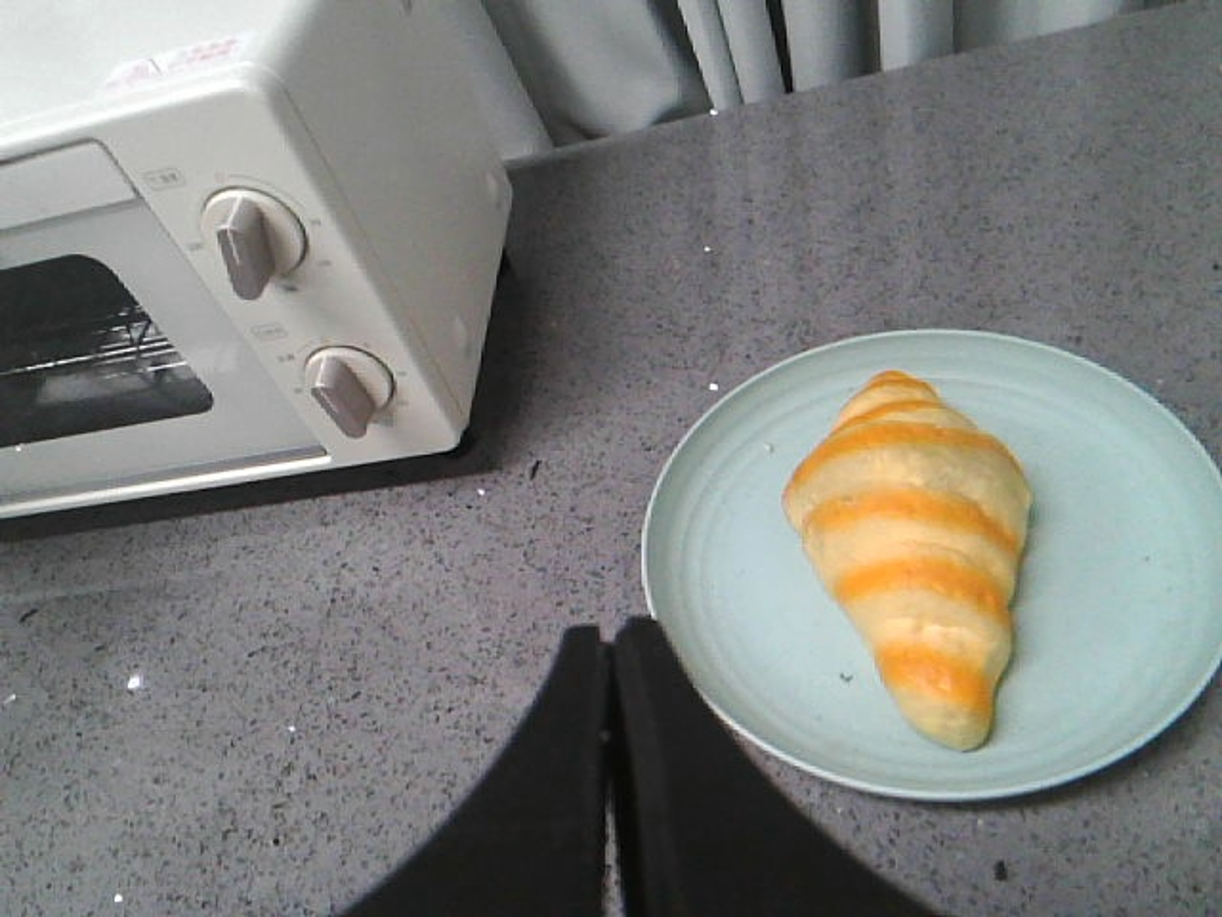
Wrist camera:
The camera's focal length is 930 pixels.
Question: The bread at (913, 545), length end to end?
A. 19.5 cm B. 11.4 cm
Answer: B.

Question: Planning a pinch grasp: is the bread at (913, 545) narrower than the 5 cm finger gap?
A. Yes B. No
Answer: B.

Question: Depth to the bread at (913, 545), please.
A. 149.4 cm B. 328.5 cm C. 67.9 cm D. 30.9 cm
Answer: D.

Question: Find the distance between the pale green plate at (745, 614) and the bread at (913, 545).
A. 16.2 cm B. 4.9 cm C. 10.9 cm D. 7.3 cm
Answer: D.

